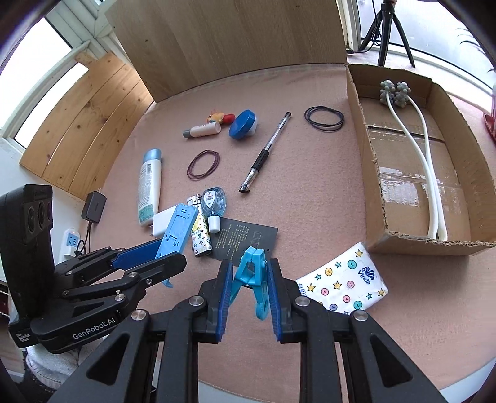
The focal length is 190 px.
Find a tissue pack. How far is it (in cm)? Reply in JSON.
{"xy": [344, 285], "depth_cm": 13.4}
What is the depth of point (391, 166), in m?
0.176
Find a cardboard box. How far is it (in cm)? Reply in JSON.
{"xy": [412, 198], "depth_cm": 15.4}
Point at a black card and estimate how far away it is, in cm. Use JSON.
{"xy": [245, 240], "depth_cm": 20.9}
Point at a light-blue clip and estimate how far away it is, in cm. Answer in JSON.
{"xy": [253, 281], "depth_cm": 11.2}
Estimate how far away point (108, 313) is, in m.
0.076
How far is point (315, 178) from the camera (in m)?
0.209
